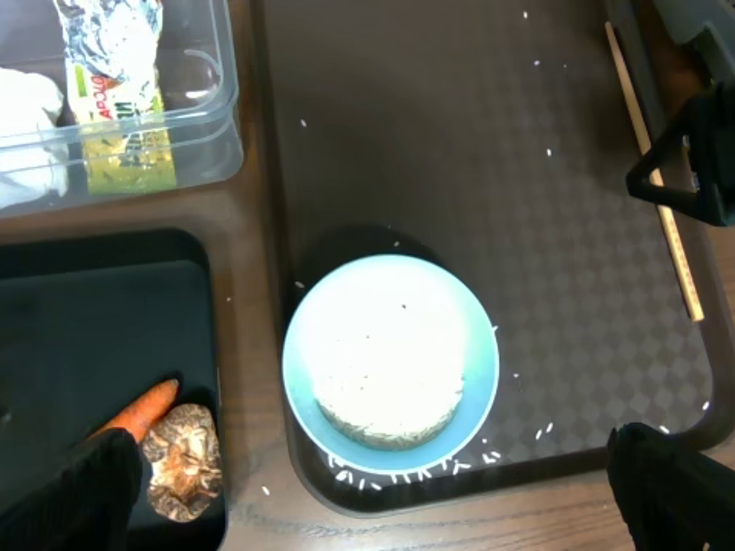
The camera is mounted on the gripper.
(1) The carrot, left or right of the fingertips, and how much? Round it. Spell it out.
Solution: Thirteen centimetres to the left
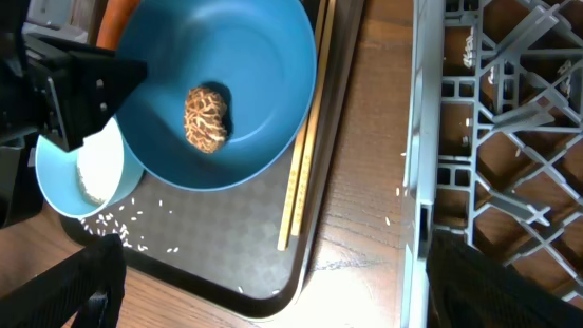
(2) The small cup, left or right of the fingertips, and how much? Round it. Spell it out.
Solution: Twenty-five centimetres to the left
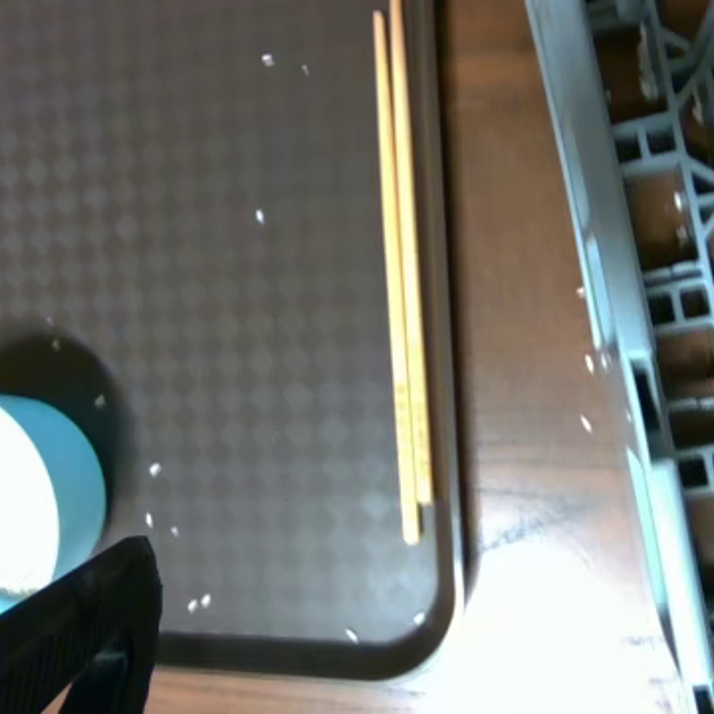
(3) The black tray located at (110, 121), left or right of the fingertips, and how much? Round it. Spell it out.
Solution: Seventeen centimetres to the left
